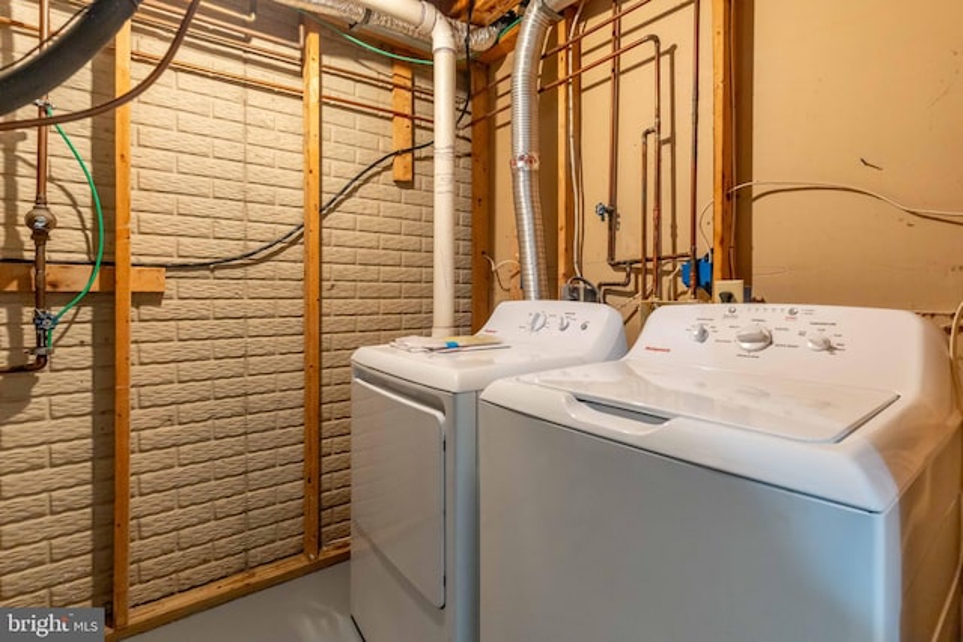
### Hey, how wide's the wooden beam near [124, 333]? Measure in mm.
43 mm

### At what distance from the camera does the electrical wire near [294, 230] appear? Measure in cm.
226.5 cm

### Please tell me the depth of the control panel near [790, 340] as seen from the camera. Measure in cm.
125.6 cm

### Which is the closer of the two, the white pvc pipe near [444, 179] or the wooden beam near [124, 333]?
the wooden beam

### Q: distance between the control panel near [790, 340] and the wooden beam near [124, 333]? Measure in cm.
191.4 cm

